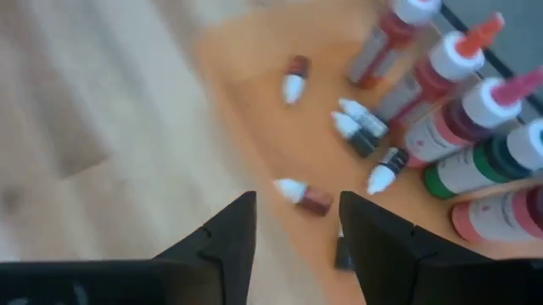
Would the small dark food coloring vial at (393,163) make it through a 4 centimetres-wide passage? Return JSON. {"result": true}
